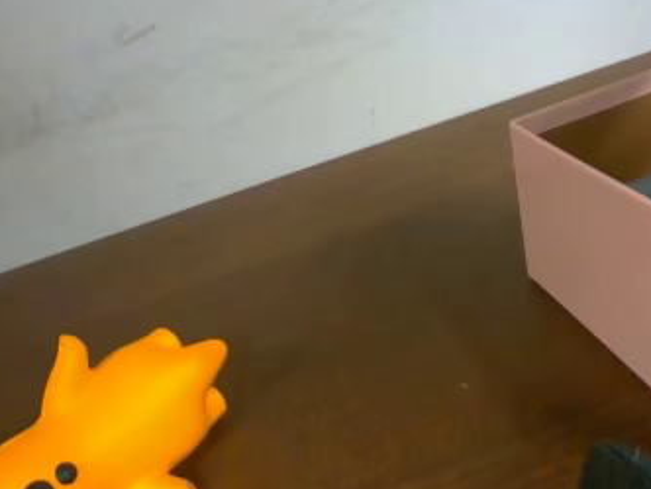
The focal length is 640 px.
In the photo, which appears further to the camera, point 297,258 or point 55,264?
point 55,264

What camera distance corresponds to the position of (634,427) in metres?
0.290

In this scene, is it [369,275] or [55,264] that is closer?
[369,275]

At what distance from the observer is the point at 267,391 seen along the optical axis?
1.221 feet

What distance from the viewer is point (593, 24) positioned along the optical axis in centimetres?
62.7

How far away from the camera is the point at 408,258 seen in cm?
45.4

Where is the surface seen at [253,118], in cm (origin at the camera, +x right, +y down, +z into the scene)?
(-6.9, -11.9, 60.4)

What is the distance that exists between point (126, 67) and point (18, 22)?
96 mm

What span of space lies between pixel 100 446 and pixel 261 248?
0.253 metres

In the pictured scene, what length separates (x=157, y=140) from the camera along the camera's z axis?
1.956ft

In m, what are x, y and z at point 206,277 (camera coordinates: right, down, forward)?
(-0.096, 0.027, 0.505)

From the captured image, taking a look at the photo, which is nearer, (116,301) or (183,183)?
(116,301)

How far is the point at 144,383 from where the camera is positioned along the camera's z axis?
1.025 ft

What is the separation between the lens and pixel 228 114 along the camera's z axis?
59.9 cm

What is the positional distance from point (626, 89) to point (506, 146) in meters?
0.203

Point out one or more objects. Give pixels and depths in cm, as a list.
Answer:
- orange toy (114, 427): 29.8 cm

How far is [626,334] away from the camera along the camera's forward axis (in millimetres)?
312

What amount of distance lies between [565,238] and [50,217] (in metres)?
0.481
